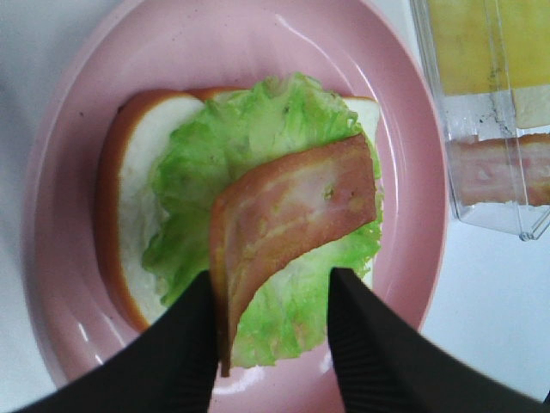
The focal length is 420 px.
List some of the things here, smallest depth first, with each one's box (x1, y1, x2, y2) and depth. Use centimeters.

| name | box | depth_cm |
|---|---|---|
| white bread slice | [95, 88, 380, 330] | 13.8 |
| green lettuce leaf | [143, 73, 382, 367] | 15.6 |
| pink plate | [24, 0, 447, 413] | 20.7 |
| yellow cheese slice | [429, 0, 550, 128] | 24.4 |
| clear plastic container | [411, 0, 550, 240] | 24.6 |

